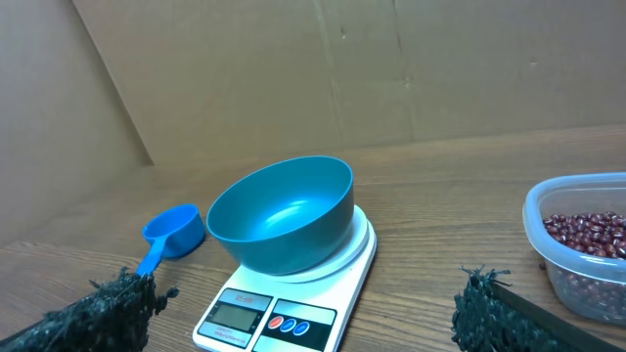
<question>What is the distance between the camera and the spot at pixel [302, 28]? (in cm)</question>
<answer>61.0 cm</answer>
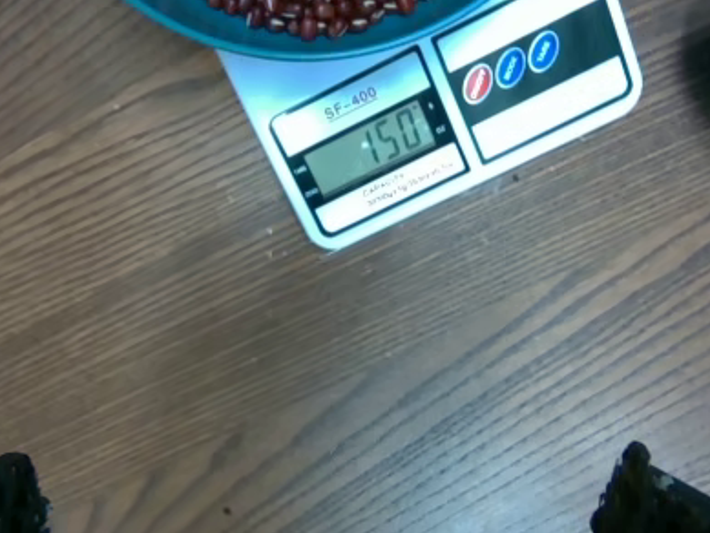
<question>What is the distance between the camera and the spot at pixel [201, 307]? (in cm)</question>
<answer>27.9 cm</answer>
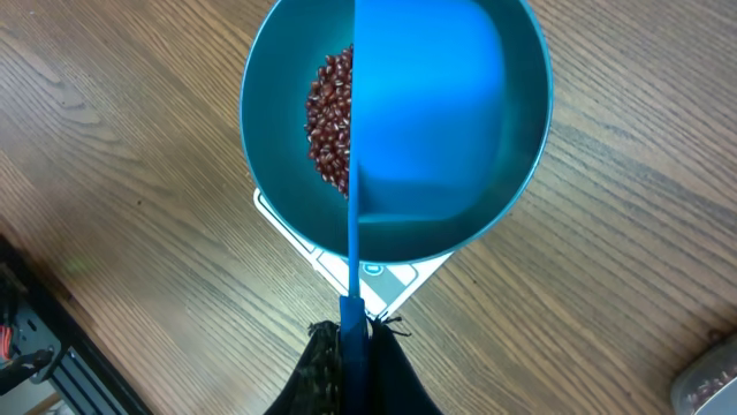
<question>What is the distance between the camera and the spot at pixel [124, 133]? (in cm)</question>
<answer>37.9 cm</answer>
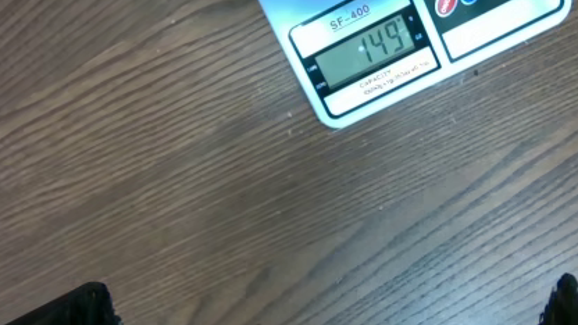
<question>What is the distance between the camera and the spot at pixel [227, 253]? (in cm)</question>
<answer>30.0 cm</answer>
